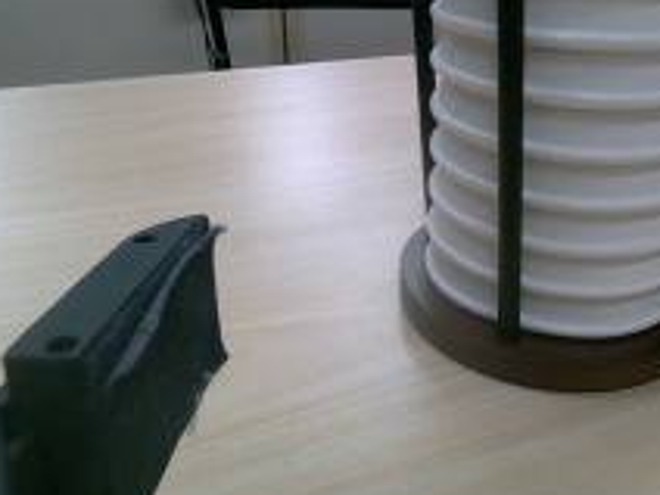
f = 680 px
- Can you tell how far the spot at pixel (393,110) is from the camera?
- 0.425 m
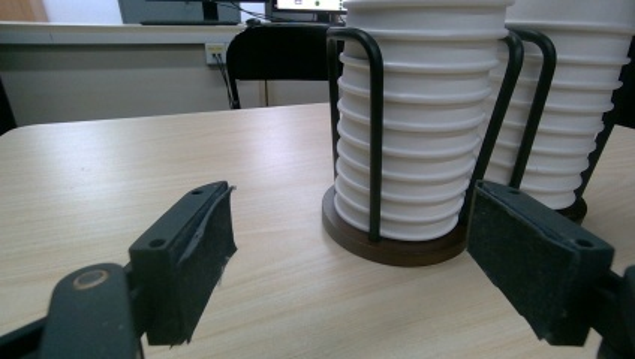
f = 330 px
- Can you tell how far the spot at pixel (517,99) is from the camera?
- 0.203 m
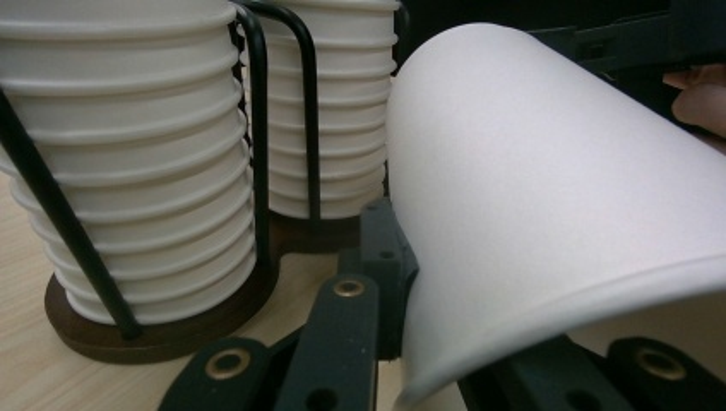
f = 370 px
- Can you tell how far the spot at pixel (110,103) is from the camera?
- 0.108 m
